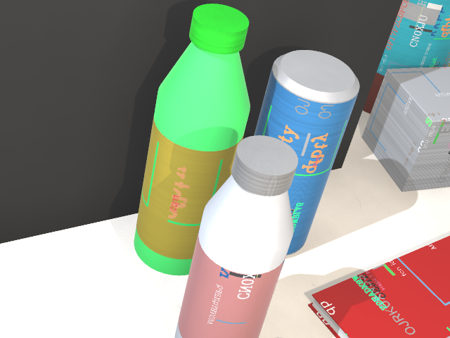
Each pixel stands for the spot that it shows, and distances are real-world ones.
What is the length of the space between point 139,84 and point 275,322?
16.7cm

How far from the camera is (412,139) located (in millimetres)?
588

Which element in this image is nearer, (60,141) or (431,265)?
(60,141)

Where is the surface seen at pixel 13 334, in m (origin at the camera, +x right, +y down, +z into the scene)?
(-0.119, 0.093, 0.438)

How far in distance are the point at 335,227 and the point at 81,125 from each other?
204 millimetres

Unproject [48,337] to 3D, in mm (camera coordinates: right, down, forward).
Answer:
(-100, 95, 441)

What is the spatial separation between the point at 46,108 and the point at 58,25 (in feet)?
0.172

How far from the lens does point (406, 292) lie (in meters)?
0.508

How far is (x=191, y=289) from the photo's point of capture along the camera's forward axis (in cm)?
41.7

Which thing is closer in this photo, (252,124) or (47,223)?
(47,223)

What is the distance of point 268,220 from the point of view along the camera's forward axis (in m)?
0.376

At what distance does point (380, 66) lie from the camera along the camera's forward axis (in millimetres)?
657

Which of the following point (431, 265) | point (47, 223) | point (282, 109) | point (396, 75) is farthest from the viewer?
point (396, 75)

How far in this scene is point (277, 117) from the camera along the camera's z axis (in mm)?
459

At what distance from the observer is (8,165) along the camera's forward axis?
1.482 feet

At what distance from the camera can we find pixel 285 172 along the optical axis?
14.31 inches

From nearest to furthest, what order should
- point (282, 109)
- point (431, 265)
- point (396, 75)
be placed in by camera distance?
point (282, 109) → point (431, 265) → point (396, 75)

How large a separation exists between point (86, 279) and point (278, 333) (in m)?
0.122

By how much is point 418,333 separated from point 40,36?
0.285 meters

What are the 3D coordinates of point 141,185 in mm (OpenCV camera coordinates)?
(-55, 11, 517)

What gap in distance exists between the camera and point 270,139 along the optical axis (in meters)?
0.382

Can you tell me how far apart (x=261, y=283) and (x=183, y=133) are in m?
0.093
